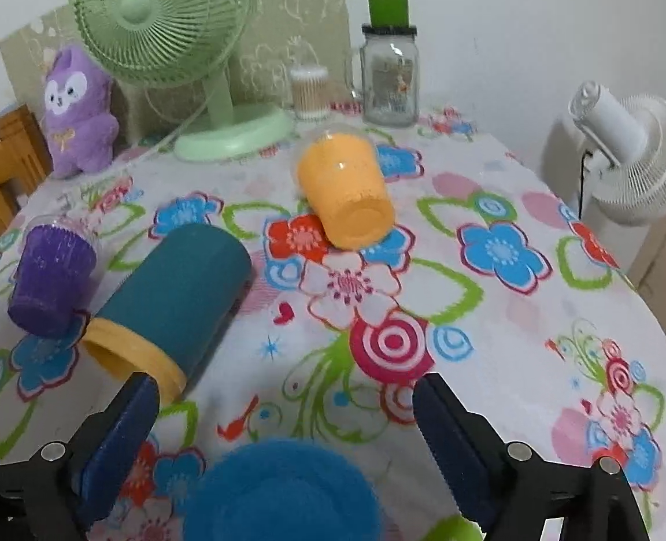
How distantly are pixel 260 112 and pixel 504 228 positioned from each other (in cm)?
36.6

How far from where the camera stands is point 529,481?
6.2 centimetres

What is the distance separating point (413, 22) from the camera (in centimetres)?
48.0

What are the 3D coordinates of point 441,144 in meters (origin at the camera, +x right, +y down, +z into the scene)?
(0.141, -0.158, 0.419)

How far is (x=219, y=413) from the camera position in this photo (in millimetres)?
181

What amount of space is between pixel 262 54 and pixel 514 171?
40.9cm

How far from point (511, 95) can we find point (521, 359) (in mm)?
609

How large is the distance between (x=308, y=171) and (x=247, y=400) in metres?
0.176

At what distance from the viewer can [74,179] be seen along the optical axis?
441 millimetres

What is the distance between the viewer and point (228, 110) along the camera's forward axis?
437 mm

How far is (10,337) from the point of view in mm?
217

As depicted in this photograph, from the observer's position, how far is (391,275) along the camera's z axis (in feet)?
0.836

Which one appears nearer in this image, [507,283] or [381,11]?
[507,283]

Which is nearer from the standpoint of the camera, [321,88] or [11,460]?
[11,460]

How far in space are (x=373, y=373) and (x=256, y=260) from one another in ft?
0.423

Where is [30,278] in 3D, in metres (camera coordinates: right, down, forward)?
(-0.219, 0.004, 0.191)

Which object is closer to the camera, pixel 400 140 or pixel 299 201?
pixel 299 201

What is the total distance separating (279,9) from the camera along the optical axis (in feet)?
1.438

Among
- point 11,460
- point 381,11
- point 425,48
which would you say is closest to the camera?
point 11,460

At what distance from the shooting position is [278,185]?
0.356 m

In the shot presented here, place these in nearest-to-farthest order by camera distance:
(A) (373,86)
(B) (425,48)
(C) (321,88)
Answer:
(A) (373,86) → (C) (321,88) → (B) (425,48)

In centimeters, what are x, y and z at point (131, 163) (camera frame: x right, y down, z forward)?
(-29.1, -16.2, 44.6)

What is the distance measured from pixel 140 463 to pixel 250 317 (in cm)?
11.9
